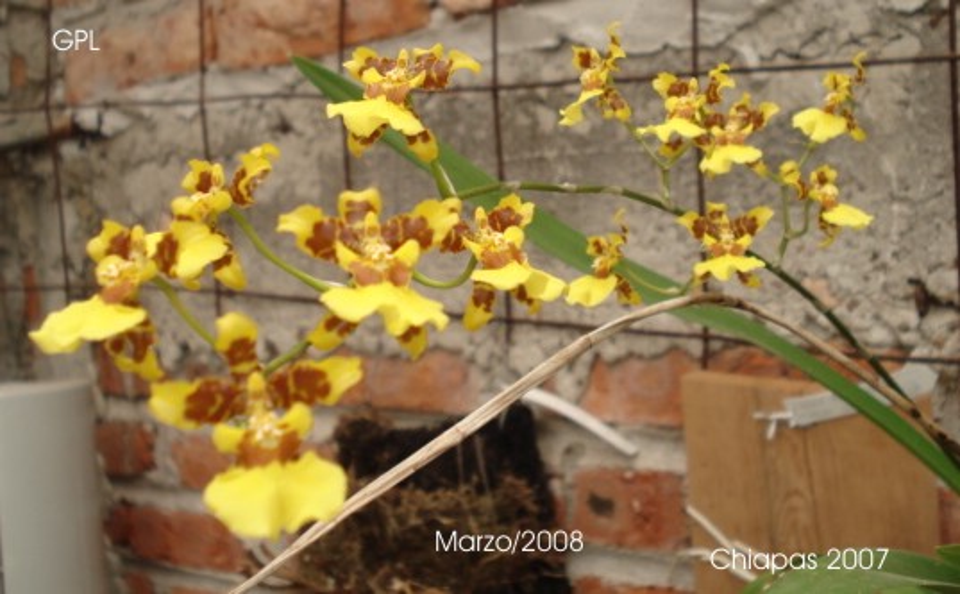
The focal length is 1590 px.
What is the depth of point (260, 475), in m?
0.270
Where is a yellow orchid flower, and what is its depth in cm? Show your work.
Location: (247, 383)
Edge pixels: (151, 396), (360, 365)
Size in the image = sqrt((360 - 151)**2 + (396 - 365)**2) = 211 px
Actual size ~ 3.9 cm
Distance from the camera = focal length * actual size / size in the image = 1590 * 3.9 / 211 = 29.4 cm
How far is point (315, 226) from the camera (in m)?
0.307
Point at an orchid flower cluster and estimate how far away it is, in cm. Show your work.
Location: (395, 254)
Edge pixels: (45, 347), (860, 83)
Size in the image = sqrt((860 - 45)**2 + (347 - 83)**2) = 857 px
Actual size ~ 16.5 cm
Distance from the camera = focal length * actual size / size in the image = 1590 * 16.5 / 857 = 30.6 cm
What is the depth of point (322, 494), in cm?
26.5
